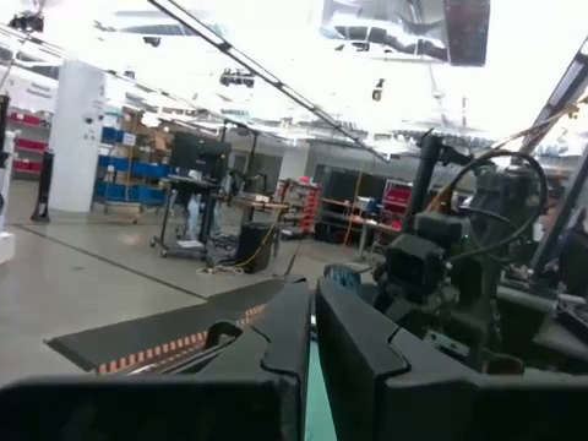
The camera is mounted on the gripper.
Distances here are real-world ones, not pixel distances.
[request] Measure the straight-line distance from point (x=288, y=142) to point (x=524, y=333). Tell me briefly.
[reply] Just about 5.59m.
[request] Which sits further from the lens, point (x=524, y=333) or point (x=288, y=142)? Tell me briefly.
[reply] I think point (x=288, y=142).
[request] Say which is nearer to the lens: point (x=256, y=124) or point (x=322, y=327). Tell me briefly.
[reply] That's point (x=322, y=327).
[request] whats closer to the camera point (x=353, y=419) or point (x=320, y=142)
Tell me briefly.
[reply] point (x=353, y=419)
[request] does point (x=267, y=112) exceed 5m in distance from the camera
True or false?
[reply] True.
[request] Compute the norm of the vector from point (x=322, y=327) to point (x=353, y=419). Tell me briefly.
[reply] Approximately 0.02m.
